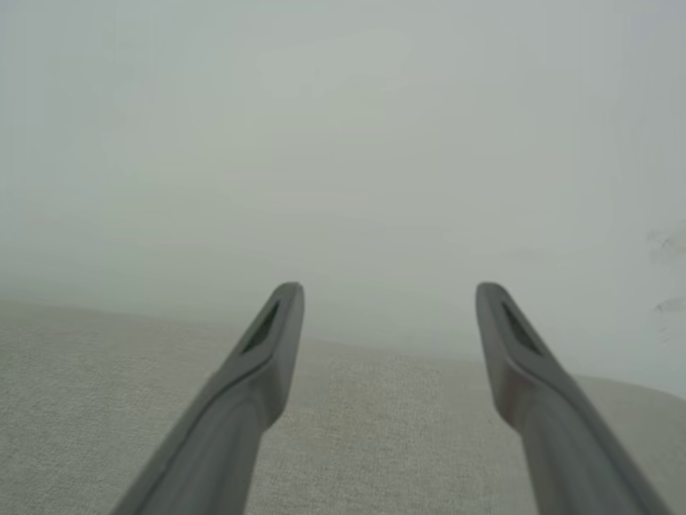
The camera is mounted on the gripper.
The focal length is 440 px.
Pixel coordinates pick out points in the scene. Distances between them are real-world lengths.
The distance from pixel [3, 351] to pixel [666, 406] is 63.8 centimeters.
Pixel [31, 341] is at a depth of 43.2 centimeters.
Pixel [268, 467] appears at a camera distance of 29.6 centimeters.
